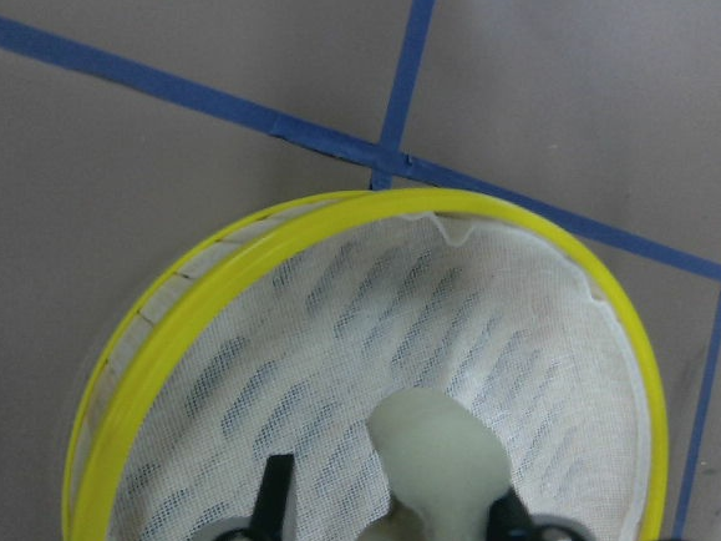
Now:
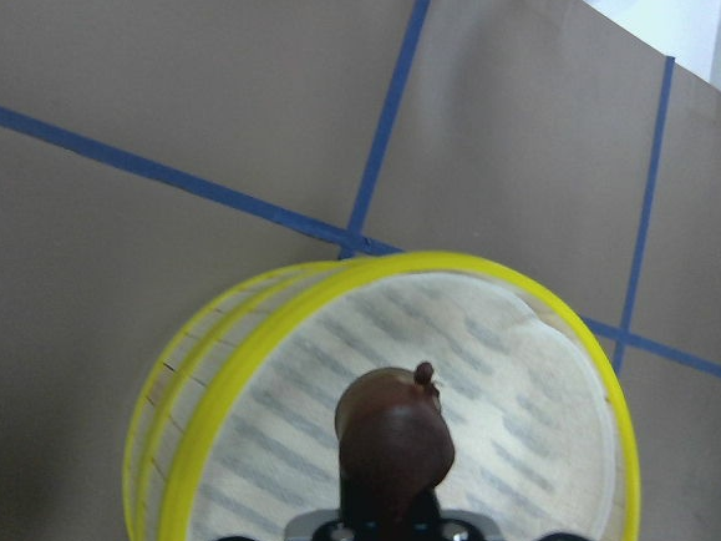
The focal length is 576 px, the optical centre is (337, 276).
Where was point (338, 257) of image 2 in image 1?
[368, 185]
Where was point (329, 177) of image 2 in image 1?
[351, 65]
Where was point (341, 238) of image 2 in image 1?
[373, 157]
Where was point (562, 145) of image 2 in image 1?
[664, 19]
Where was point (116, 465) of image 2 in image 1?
[55, 508]
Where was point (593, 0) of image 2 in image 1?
out of view
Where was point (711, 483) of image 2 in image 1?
out of view
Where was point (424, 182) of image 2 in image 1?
[485, 72]
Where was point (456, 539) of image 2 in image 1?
on the gripper
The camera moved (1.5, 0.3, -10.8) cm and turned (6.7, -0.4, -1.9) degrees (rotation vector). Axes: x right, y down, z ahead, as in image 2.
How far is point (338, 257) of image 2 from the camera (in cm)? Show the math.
Same point in image 1: (368, 185)
Lens distortion: small
Without the rotation = (368, 185) rotated by (-6.7, 0.4, 1.9) degrees = (374, 254)
Shift in x = 374 − 338 = 36 px
Pixels from centre = 374 − 337 = 37 px
Depth = (focal length × move right − pixels from centre × move ahead) / shift = (576 × 1.5 − 37 × (-10.8)) / 36 = (864 − (-399.6)) / 36 = 1263.6 / 36 = 35.1 cm
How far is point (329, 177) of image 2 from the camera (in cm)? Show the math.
Same point in image 1: (351, 65)
Lens distortion: small
Without the rotation = (351, 65) rotated by (-6.7, 0.4, 1.9) degrees = (360, 139)
Shift in y = 139 − 177 = -38 px
Pixels from centre = 139 − 276 = -137 px
Depth = (focal length × move down − pixels from centre × move ahead) / shift = (576 × 0.3 − (-137) × (-10.8)) / (-38) = (172.8 − 1479.6) / (-38) = -1306.8 / (-38) = 34.4 cm
